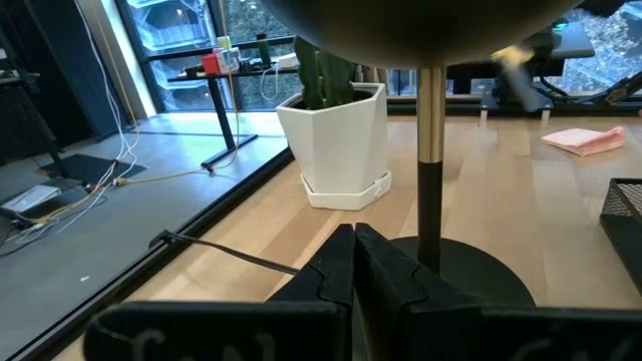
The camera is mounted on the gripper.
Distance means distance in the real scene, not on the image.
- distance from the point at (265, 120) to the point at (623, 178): 3545 millimeters
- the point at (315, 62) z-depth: 379 millimeters
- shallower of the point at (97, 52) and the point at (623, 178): the point at (623, 178)
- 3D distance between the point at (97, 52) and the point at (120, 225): 2824 millimeters
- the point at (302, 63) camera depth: 386 millimeters
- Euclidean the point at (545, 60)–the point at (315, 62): 469 millimeters
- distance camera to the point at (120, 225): 2263 millimeters
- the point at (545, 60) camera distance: 585 millimeters
